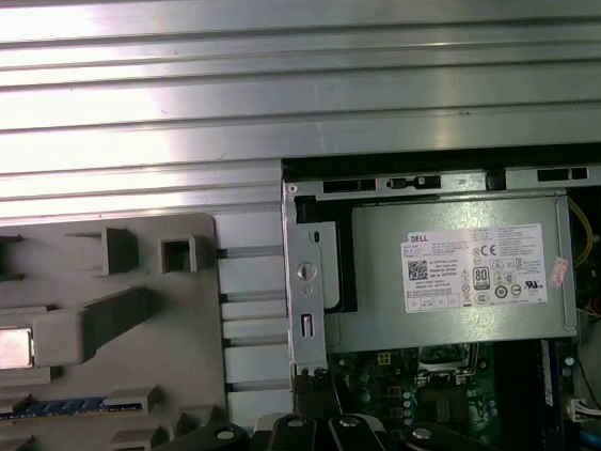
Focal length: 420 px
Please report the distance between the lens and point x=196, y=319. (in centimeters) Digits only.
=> 37.0
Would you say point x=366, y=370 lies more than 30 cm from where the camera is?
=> Yes.
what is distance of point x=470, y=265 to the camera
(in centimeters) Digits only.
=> 22.7
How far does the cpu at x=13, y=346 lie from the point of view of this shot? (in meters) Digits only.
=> 0.347
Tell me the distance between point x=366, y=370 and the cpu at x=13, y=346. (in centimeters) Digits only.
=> 30.0
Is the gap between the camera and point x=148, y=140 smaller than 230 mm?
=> No.
